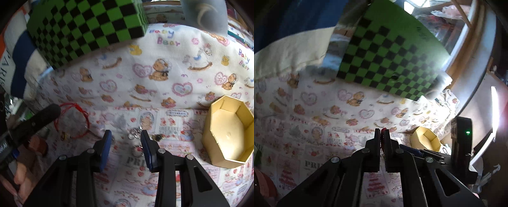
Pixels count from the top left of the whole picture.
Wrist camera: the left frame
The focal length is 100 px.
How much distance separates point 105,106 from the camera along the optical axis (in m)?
0.23

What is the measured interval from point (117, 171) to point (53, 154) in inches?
7.54

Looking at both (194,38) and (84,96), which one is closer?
(194,38)

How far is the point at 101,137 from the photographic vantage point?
0.606 ft

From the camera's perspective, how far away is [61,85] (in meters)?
0.21

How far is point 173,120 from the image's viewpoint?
0.16 metres

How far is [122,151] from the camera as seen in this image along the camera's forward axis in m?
0.16

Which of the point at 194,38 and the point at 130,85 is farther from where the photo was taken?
the point at 130,85

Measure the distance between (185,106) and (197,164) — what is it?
13.4cm

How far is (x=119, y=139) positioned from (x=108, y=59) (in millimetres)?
138

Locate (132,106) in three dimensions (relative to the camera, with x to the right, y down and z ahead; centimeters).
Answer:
(1.3, -0.2, 20.9)

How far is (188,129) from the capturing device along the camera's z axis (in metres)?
0.14

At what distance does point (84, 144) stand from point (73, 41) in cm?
18.7

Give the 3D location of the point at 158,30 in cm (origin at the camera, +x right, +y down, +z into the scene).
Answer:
(3.9, -9.4, 8.5)

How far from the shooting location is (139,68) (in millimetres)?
131

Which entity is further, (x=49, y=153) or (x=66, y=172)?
(x=49, y=153)

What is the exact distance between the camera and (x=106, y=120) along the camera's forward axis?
0.21m
